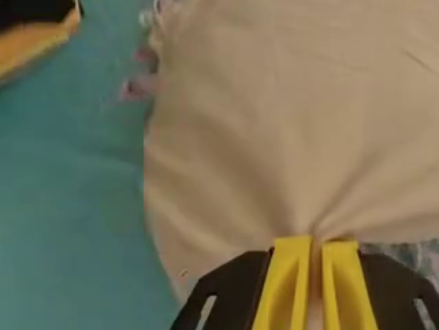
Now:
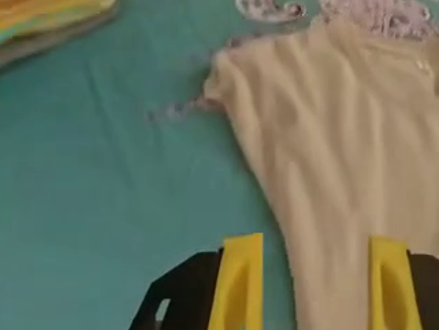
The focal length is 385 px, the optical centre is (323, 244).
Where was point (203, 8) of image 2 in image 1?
[118, 30]
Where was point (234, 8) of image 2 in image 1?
[138, 26]
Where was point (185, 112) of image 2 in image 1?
[116, 105]
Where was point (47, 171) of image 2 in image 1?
[31, 156]
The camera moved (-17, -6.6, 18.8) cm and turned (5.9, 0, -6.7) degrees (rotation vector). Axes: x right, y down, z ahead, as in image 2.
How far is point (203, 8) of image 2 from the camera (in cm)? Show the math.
Match in image 1: (118, 30)
Lens distortion: too large to triangulate
Estimated depth ~ 40.8 cm
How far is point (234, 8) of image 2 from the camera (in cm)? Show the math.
Match in image 1: (138, 26)
Lens distortion: too large to triangulate
Estimated depth ~ 42.1 cm
